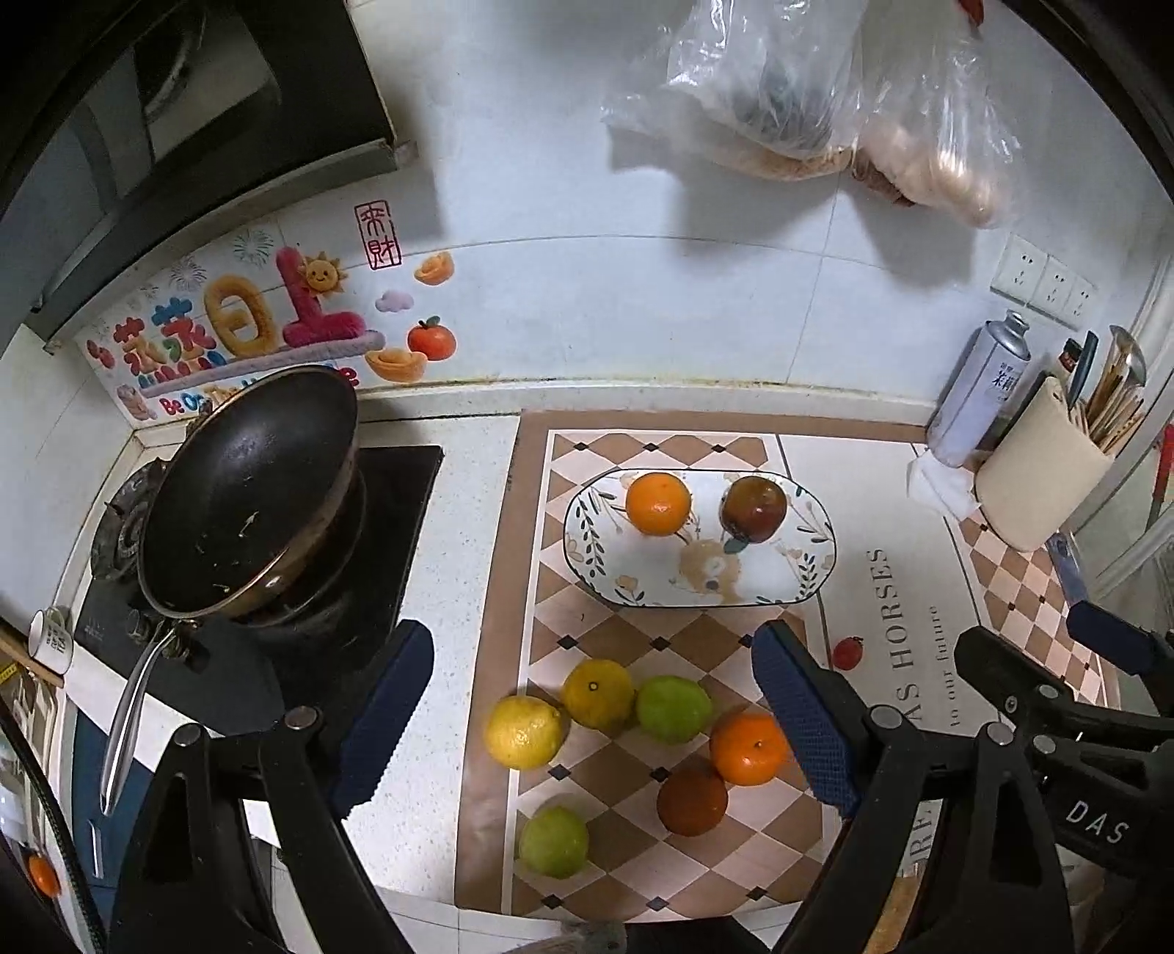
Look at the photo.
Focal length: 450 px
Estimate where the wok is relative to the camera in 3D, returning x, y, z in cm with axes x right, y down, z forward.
(-41.2, -1.6, 43.4)
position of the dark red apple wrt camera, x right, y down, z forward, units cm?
(15.7, 1.0, 41.0)
